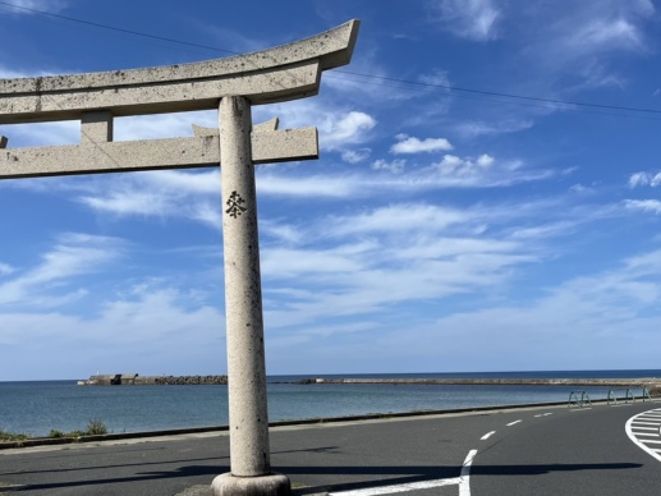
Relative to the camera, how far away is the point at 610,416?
23754 millimetres

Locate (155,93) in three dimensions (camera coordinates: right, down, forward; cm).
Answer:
(-260, -228, 883)

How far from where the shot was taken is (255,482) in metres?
7.48

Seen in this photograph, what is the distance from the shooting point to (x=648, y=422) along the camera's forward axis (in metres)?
20.4

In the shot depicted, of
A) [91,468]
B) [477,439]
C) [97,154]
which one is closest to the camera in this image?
[97,154]

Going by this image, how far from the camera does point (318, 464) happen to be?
36.8 ft

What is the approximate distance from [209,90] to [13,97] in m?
3.17

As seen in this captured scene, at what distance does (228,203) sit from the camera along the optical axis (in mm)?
8138

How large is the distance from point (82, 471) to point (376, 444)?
6.89 metres

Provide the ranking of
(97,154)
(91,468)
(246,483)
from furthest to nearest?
(91,468)
(97,154)
(246,483)

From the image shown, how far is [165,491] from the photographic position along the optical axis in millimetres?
8537

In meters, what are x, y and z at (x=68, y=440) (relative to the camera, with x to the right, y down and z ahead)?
(-7.16, 5.26, 16.13)

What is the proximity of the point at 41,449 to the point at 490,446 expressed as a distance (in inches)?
425

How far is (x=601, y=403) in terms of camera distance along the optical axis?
35542 mm

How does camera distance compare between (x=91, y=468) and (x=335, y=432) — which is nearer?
(x=91, y=468)

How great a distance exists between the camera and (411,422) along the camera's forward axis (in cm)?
2167

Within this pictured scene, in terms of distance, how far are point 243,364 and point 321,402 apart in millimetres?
61347

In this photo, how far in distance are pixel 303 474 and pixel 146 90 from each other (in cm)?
659

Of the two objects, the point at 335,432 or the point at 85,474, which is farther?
the point at 335,432

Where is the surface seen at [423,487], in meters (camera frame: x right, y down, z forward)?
(1.31, 3.38, 8.66)

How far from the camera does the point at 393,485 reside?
8914 millimetres

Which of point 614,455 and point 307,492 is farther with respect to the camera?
point 614,455

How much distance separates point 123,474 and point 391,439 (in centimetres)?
775
